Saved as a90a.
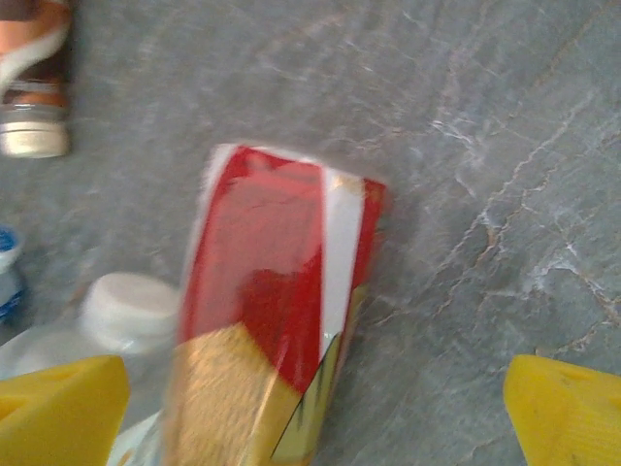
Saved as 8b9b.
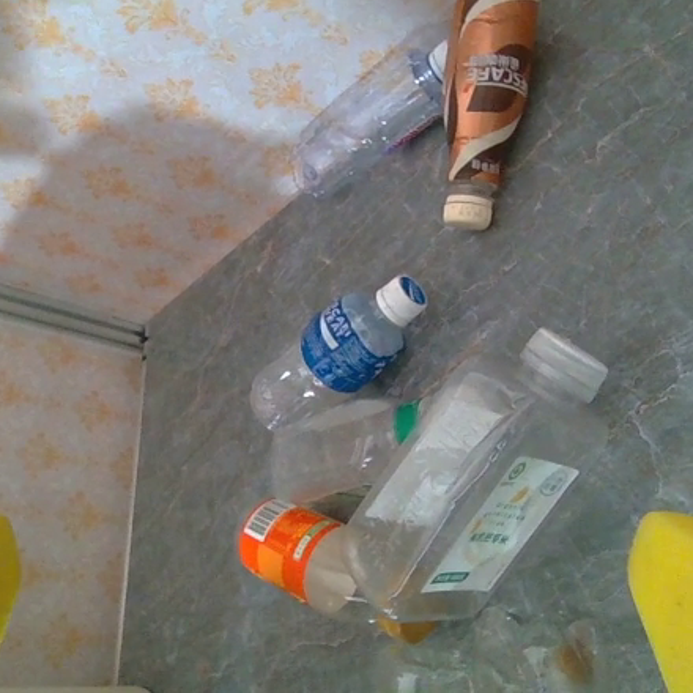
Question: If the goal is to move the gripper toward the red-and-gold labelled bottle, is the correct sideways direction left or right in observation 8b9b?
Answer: right

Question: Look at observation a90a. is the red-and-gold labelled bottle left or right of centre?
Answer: left

